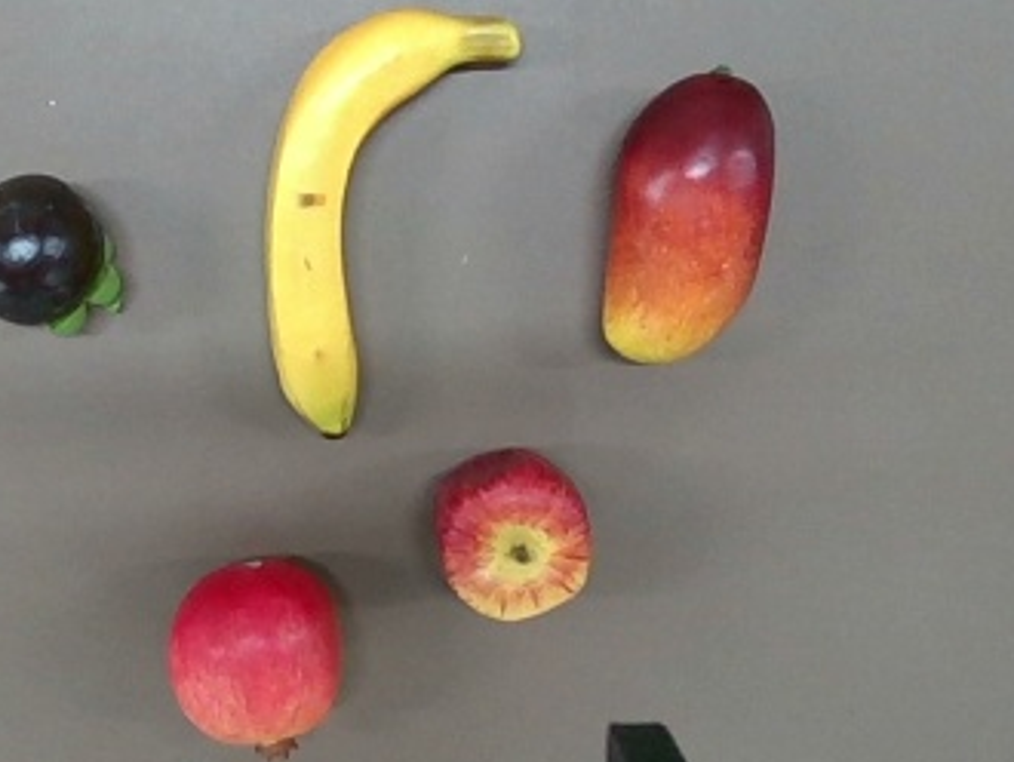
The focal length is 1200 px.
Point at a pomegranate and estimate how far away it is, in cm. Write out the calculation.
Location: (256, 631)
Endpoints: (255, 560), (255, 751)
Span in the image = 751 − 560 = 191 px
True span ≈ 7.9 cm
Distance = focal length × true span / span in the image = 1200 × 7.9 / 191 = 49.6 cm
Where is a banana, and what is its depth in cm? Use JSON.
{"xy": [394, 53], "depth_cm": 47.8}
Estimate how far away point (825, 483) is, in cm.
53.9
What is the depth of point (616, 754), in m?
0.148
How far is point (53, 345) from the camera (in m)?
0.538
